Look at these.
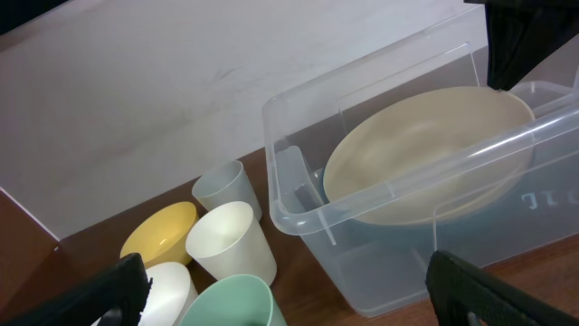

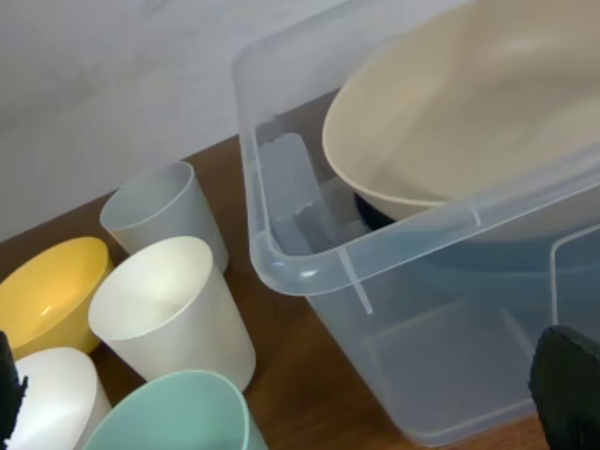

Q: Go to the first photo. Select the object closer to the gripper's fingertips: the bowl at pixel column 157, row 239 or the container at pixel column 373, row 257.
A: The container.
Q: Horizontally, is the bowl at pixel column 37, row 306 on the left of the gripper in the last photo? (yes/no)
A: Yes.
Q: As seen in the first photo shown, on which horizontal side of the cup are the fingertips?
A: Right.
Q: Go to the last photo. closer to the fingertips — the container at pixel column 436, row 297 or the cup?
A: The container.
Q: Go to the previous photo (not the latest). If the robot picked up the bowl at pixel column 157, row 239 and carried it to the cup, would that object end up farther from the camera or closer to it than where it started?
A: Closer.
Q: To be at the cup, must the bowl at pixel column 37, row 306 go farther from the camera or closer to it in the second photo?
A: Closer.
